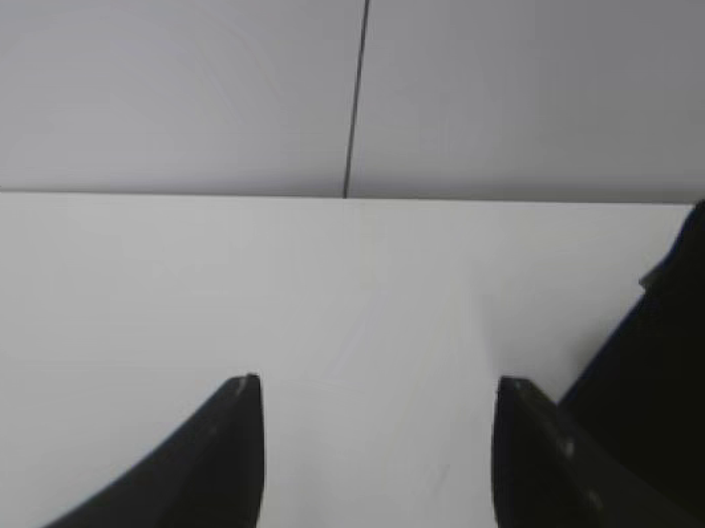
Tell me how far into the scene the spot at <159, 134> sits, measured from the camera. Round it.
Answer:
0.44 metres
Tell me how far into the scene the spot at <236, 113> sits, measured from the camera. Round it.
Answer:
0.44 metres
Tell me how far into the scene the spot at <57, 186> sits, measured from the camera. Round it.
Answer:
0.45 metres
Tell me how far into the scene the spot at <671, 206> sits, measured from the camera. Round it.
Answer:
0.53 metres
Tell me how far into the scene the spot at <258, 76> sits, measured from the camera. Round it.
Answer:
0.42 metres
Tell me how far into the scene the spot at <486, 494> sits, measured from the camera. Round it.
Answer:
0.28 metres
